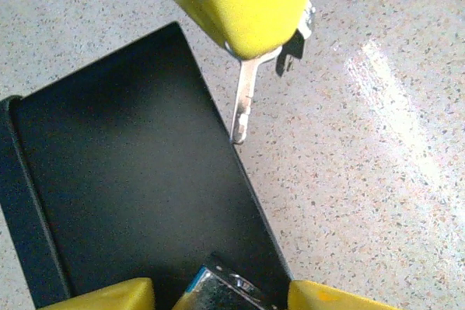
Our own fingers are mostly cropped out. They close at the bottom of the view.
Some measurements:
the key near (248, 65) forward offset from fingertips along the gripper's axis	0.6 inches
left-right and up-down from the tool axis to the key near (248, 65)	0.3 inches to the right and 2.6 inches up
